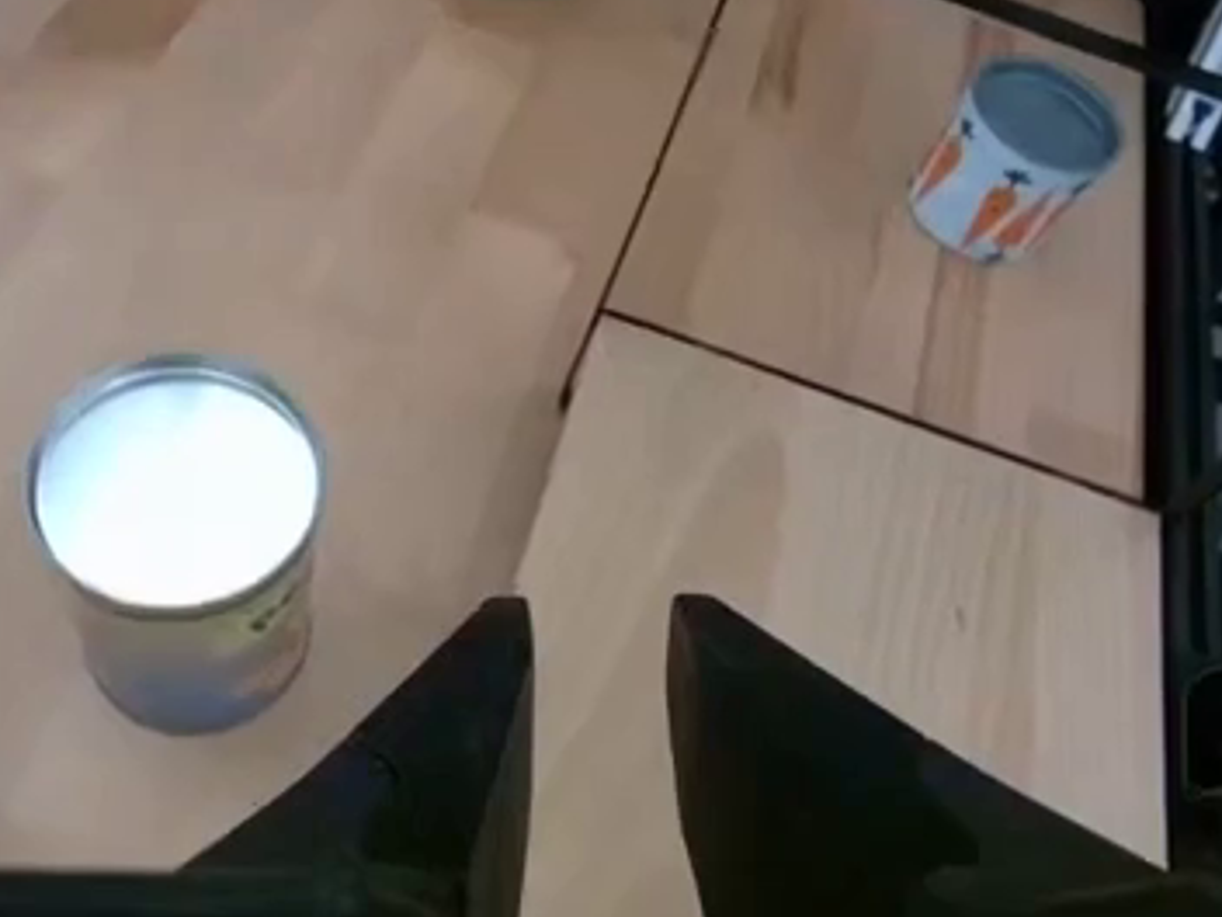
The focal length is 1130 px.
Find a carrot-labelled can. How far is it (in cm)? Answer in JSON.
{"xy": [1022, 154], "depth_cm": 43.3}
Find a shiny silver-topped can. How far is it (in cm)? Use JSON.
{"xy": [175, 494], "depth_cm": 25.9}
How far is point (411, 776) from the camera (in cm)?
6.9
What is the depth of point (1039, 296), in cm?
47.7
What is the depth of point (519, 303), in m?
0.426
